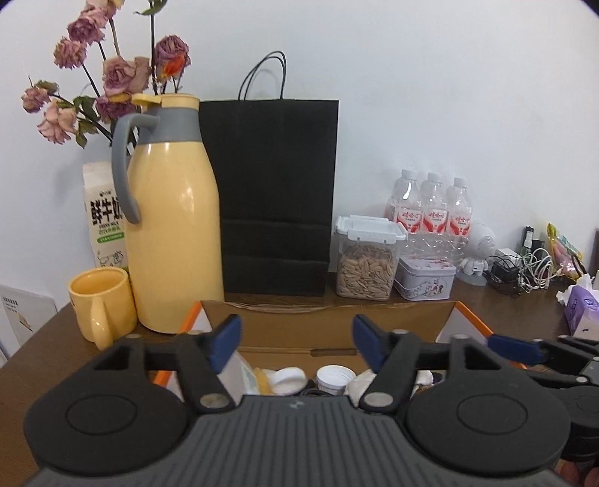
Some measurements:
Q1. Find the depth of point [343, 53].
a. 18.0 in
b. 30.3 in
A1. a. 18.0 in

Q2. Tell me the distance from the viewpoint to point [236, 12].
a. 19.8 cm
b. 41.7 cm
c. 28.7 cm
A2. b. 41.7 cm

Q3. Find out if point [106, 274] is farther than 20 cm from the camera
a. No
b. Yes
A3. b. Yes

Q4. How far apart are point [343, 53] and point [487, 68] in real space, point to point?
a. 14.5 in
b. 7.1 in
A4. a. 14.5 in

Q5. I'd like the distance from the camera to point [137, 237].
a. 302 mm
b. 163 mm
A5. a. 302 mm

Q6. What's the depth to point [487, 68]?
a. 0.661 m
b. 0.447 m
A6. b. 0.447 m

